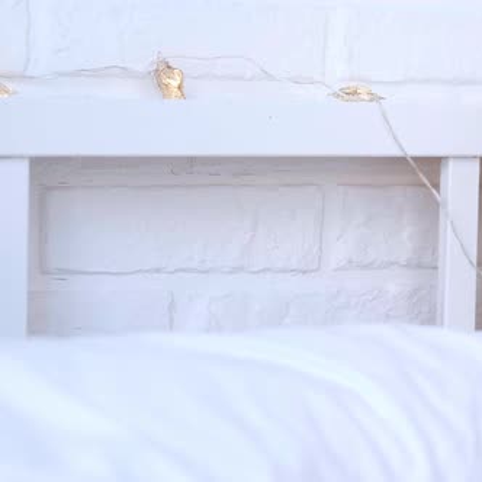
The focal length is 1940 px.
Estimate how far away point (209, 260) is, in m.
1.716
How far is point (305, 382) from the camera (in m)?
1.091
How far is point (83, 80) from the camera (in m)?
1.632
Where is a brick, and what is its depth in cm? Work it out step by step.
Position in the image: (182, 230)
Edge pixels: (45, 230), (318, 230)
Size in pixels = 318 - 45 = 273 px
Actual size ≈ 24.0 cm
Distance = focal length × actual size / size in pixels = 1940 × 24.0 / 273 = 170.5 cm
